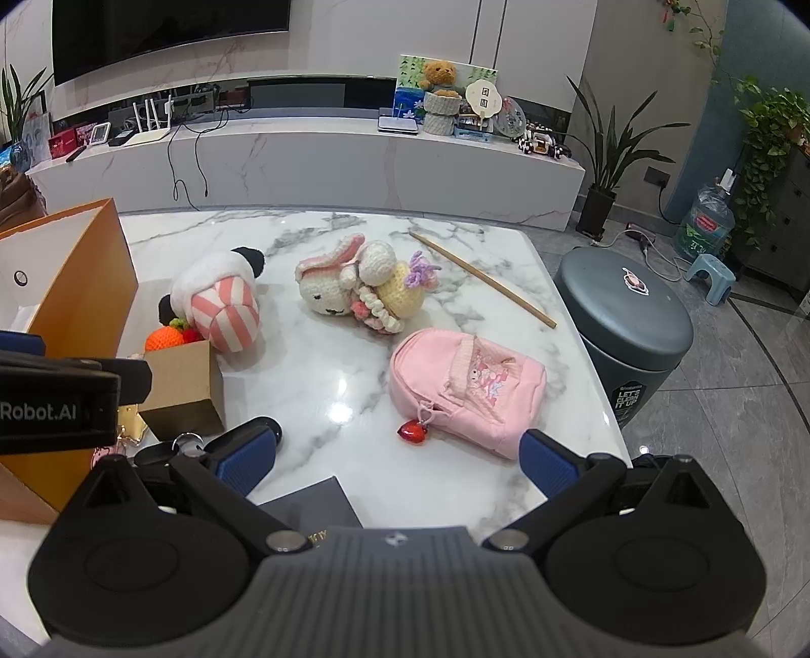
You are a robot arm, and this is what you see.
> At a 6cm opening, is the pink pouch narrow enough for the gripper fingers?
no
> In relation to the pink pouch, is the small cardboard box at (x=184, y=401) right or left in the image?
left
